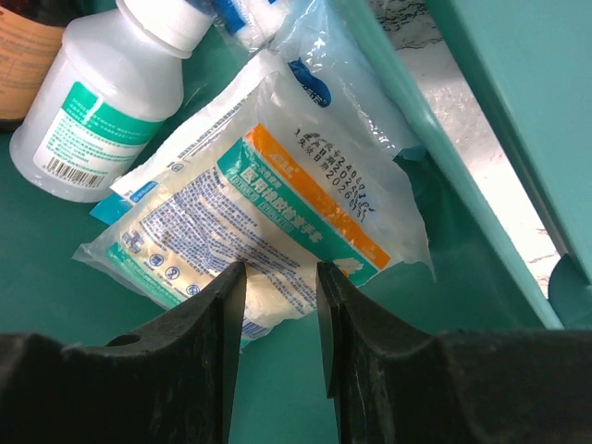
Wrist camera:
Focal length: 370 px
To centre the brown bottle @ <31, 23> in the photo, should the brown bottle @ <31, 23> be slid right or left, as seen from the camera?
right
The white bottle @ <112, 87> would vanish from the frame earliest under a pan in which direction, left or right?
right
